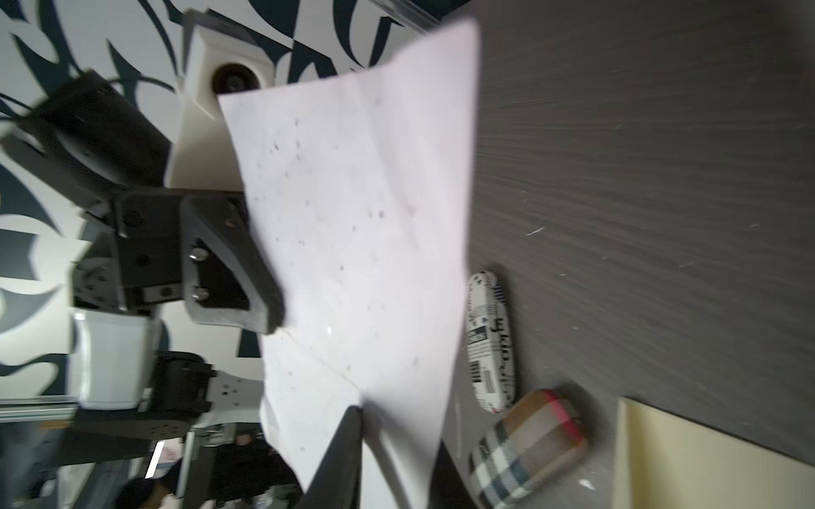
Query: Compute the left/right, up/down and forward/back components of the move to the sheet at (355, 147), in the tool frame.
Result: 9 millimetres left, 80 millimetres up, 5 millimetres forward.
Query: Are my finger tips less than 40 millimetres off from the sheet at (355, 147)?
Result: No.
